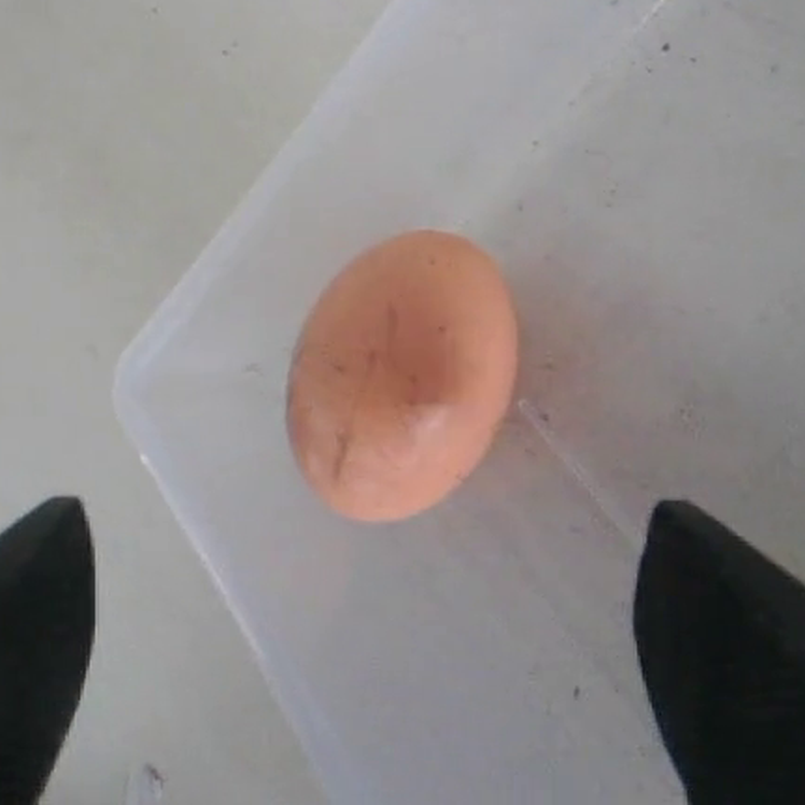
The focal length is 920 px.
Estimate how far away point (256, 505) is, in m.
0.235
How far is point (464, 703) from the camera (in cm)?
19.9
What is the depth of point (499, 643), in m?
0.195
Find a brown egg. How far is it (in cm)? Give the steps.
Pixel: (402, 374)
Endpoints: (335, 508), (468, 241)
Size in pixels = √((468 − 335)² + (508 − 241)²) = 298 px
Physical size ≈ 5.4 cm
Depth = focal length × physical size ÷ size in pixels = 920 × 5.4 ÷ 298 = 16.7 cm
